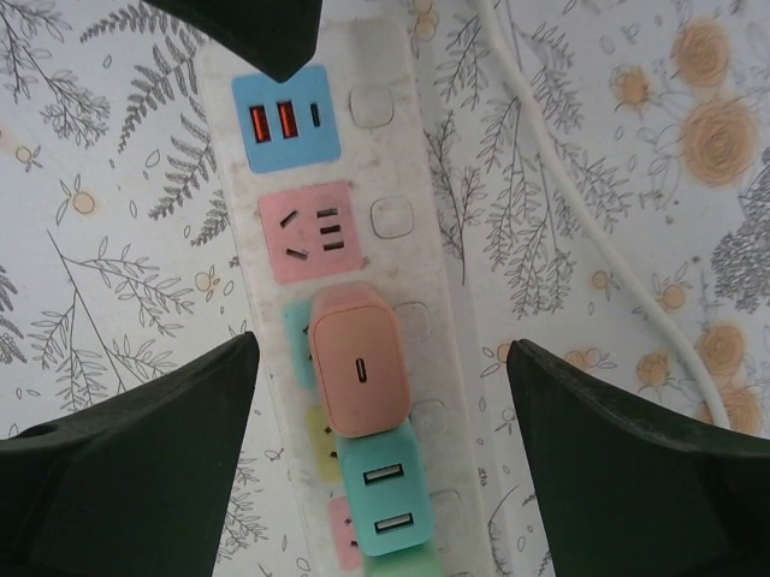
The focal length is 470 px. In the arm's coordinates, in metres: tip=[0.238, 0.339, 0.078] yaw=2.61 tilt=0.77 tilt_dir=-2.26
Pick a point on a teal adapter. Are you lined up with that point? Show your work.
Teal adapter: pixel (384, 494)
Spot straight below the gripper: (381, 347)
Error right in the picture ≈ -0.001 m
Error up in the picture ≈ -0.046 m
Picture right, in the arm's axes = (cos(yaw), sin(yaw)) = (cos(2.61), sin(2.61)) = (-0.862, 0.507)
Picture up, in the arm's axes = (-sin(yaw), cos(yaw)) = (-0.507, -0.862)
Move = error right × picture right + error up × picture up = -0.001 × (-0.862, 0.507) + (-0.046) × (-0.507, -0.862) = (0.024, 0.039) m
New position = tip + move = (0.238, 0.339) + (0.024, 0.039) = (0.262, 0.378) m
Distance to move = √(0.024² + 0.039²) = 0.046 m
Lined up (within 0.02 m)? 0.046 ≥ 0.02, so no
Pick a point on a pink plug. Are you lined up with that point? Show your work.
Pink plug: pixel (359, 375)
Spot straight below the gripper: (381, 347)
Error right in the picture ≈ -0.008 m
Error up in the picture ≈ -0.007 m
Picture right, in the arm's axes = (cos(yaw), sin(yaw)) = (cos(2.61), sin(2.61)) = (-0.862, 0.507)
Picture up, in the arm's axes = (-sin(yaw), cos(yaw)) = (-0.507, -0.862)
Move = error right × picture right + error up × picture up = -0.008 × (-0.862, 0.507) + (-0.007) × (-0.507, -0.862) = (0.010, 0.002) m
New position = tip + move = (0.238, 0.339) + (0.010, 0.002) = (0.248, 0.341) m
Distance to move = √(0.010² + 0.002²) = 0.010 m
Lined up (within 0.02 m)? 0.010 < 0.02, so yes
